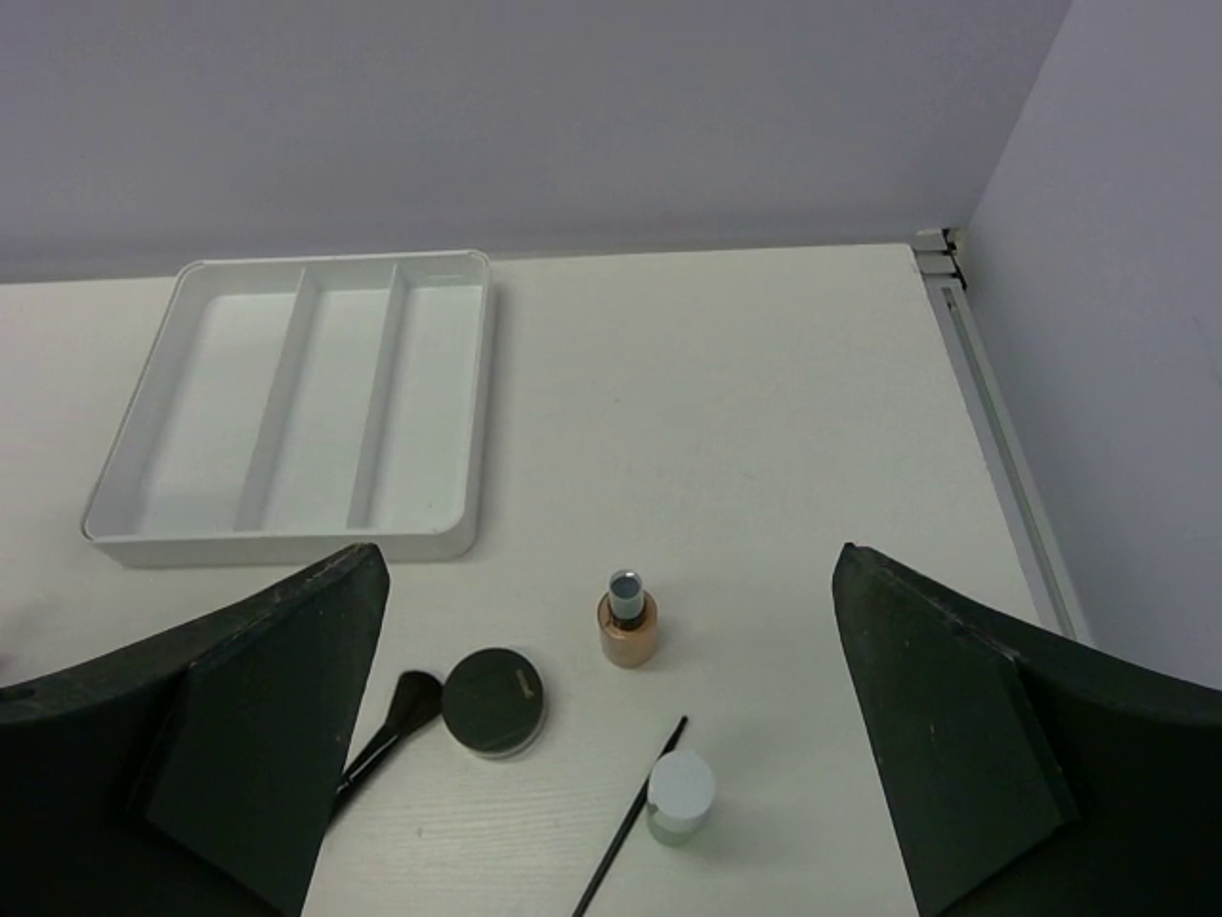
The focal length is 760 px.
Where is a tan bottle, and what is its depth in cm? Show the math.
Location: (625, 610)
Edges: (598, 618), (655, 618)
Span in pixels = 655 - 598 = 57 px
Real span ≈ 3.4 cm
Distance = focal length * real span / span in pixels = 760 * 3.4 / 57 = 45.3 cm
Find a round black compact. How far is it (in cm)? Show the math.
Location: (493, 707)
Edges: (470, 655), (518, 751)
Span in pixels = sqrt((518 - 470)^2 + (751 - 655)^2) = 107 px
Real span ≈ 6.4 cm
Distance = focal length * real span / span in pixels = 760 * 6.4 / 107 = 45.5 cm
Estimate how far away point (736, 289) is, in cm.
66.4
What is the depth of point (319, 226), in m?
0.70
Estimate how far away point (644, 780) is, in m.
0.45
